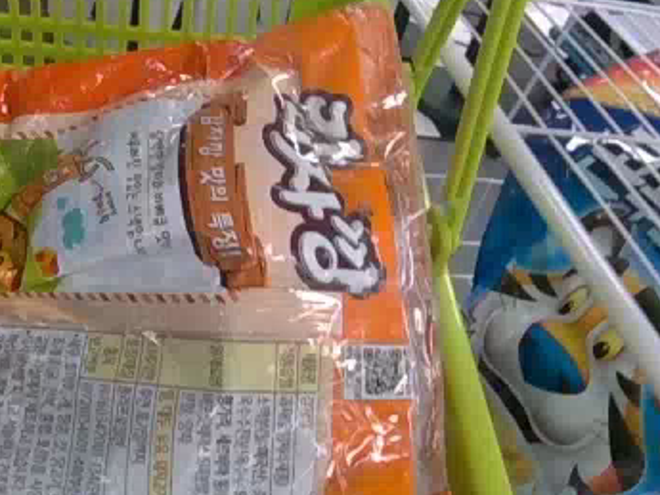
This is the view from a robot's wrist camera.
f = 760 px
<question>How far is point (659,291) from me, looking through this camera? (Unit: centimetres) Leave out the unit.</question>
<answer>46.0</answer>
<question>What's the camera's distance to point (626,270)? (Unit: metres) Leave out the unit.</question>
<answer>0.480</answer>
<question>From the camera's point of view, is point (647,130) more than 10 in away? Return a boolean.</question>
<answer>True</answer>
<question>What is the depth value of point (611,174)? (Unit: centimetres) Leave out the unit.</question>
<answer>50.0</answer>
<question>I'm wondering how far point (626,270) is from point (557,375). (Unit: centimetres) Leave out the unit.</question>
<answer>7.8</answer>
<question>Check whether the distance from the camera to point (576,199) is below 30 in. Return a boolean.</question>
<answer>True</answer>
